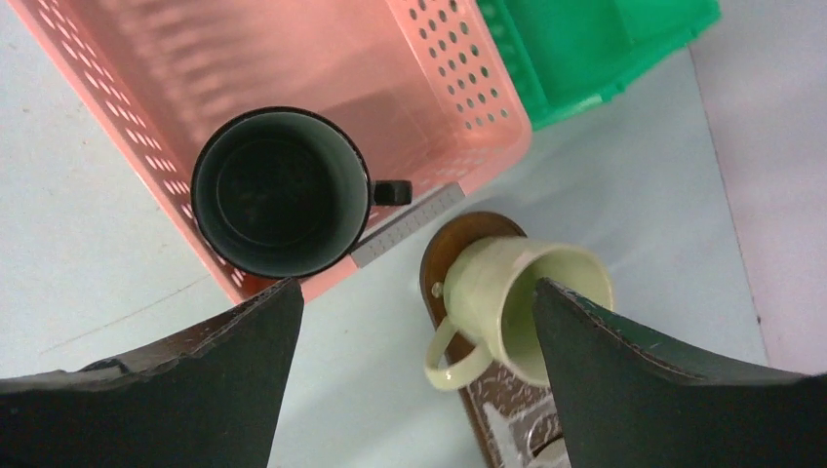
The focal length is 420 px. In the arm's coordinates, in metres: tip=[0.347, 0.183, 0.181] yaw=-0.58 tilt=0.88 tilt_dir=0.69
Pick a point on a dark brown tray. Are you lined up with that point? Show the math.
Dark brown tray: pixel (509, 407)
Where the gripper would land if lowered vertically: (359, 255)
Gap right in the picture ≈ 0.136 m
Gap up in the picture ≈ -0.137 m
Picture right, in the arm's axes = (cos(yaw), sin(yaw)) = (cos(-0.58), sin(-0.58)) = (0.836, -0.548)
Picture up, in the arm's axes = (-sin(yaw), cos(yaw)) = (0.548, 0.836)
Move = gap right · picture right + gap up · picture up = 0.136 · (0.836, -0.548) + (-0.137) · (0.548, 0.836) = (0.039, -0.189) m
New position = tip + move = (0.347, 0.183) + (0.039, -0.189) = (0.386, -0.006) m
Distance to move = √(0.039² + (-0.189)²) = 0.193 m
Lined up (within 0.02 m)? 0.193 ≥ 0.02, so no
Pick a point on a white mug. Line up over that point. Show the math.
White mug: pixel (497, 268)
Where the gripper would land if lowered vertically: (359, 255)
Gap right in the picture ≈ 0.083 m
Gap up in the picture ≈ -0.009 m
Picture right, in the arm's axes = (cos(yaw), sin(yaw)) = (cos(-0.58), sin(-0.58)) = (0.836, -0.548)
Picture up, in the arm's axes = (-sin(yaw), cos(yaw)) = (0.548, 0.836)
Move = gap right · picture right + gap up · picture up = 0.083 · (0.836, -0.548) + (-0.009) · (0.548, 0.836) = (0.064, -0.053) m
New position = tip + move = (0.347, 0.183) + (0.064, -0.053) = (0.411, 0.130) m
Distance to move = √(0.064² + (-0.053)²) = 0.083 m
Lined up to begin with (within 0.02 m)? 0.083 ≥ 0.02, so no
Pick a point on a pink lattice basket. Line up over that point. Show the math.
Pink lattice basket: pixel (171, 63)
Where the gripper would land if lowered vertically: (359, 255)
Gap right in the picture ≈ -0.107 m
Gap up in the picture ≈ 0.121 m
Picture right, in the arm's axes = (cos(yaw), sin(yaw)) = (cos(-0.58), sin(-0.58)) = (0.836, -0.548)
Picture up, in the arm's axes = (-sin(yaw), cos(yaw)) = (0.548, 0.836)
Move = gap right · picture right + gap up · picture up = -0.107 · (0.836, -0.548) + 0.121 · (0.548, 0.836) = (-0.023, 0.160) m
New position = tip + move = (0.347, 0.183) + (-0.023, 0.160) = (0.324, 0.343) m
Distance to move = √((-0.023)² + 0.160²) = 0.162 m
Lined up to begin with (within 0.02 m)? 0.162 ≥ 0.02, so no
